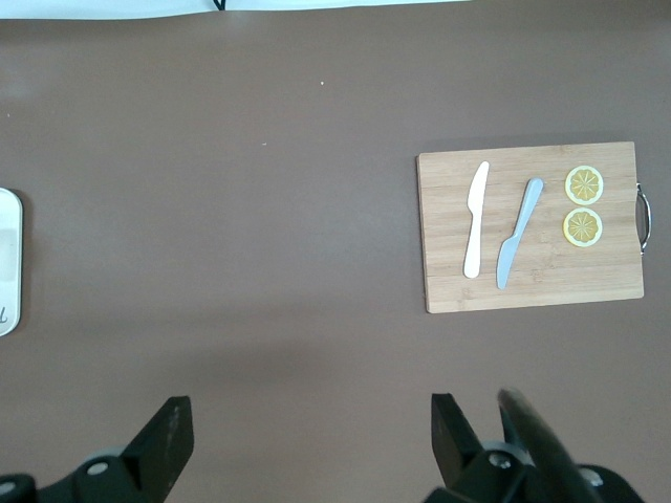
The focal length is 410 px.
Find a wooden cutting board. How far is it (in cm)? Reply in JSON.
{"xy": [553, 271], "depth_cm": 60.2}
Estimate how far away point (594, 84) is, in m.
0.617
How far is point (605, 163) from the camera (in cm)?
60.5
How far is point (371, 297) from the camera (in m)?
0.608
